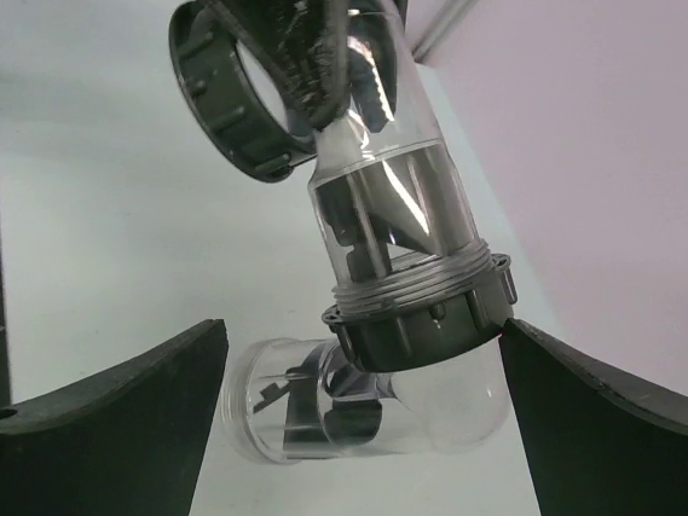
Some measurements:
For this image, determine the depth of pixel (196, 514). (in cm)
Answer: Close to 35.1 cm.
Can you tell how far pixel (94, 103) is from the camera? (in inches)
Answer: I'd estimate 19.3 in.
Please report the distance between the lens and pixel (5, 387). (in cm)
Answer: 33.6 cm.
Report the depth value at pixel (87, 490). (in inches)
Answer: 3.0 in from the camera.
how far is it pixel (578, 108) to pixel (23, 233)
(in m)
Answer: Around 0.721 m, point to point.
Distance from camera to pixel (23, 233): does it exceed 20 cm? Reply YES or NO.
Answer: YES
